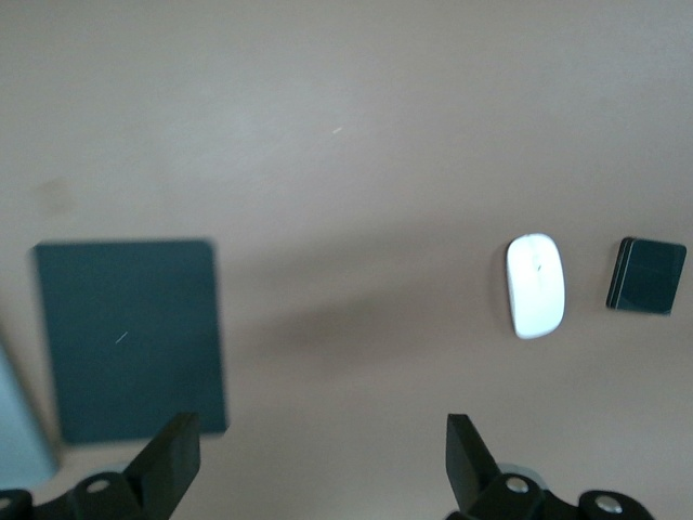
### the depth at pixel (495, 65) in inches?
16.4

### Of pixel (62, 36) and pixel (380, 486), which one is farther from the camera?
pixel (380, 486)

### Depth to the mouse located at (536, 285), please. (in inches)
17.9

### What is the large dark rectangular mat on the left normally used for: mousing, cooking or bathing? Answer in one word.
Mousing

### pixel (194, 86) or the spot located at (645, 275) nearer to camera
pixel (194, 86)

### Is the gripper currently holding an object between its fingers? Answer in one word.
No

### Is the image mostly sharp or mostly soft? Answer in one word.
Soft

